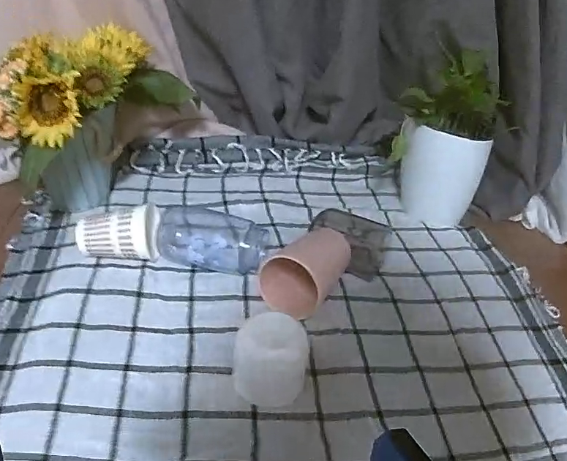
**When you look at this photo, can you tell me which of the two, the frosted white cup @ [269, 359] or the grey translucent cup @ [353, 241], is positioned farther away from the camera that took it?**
The grey translucent cup, it's more distant.

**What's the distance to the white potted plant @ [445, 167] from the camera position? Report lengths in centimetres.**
It's about 61.6 centimetres away.

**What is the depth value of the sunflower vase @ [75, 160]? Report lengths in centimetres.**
The camera is 57.1 centimetres from the sunflower vase @ [75, 160].

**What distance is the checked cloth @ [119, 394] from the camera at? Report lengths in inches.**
Depth: 14.2 inches.

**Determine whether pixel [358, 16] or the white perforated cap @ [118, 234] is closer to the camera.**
It's the white perforated cap @ [118, 234].

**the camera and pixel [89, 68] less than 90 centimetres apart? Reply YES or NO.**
YES.

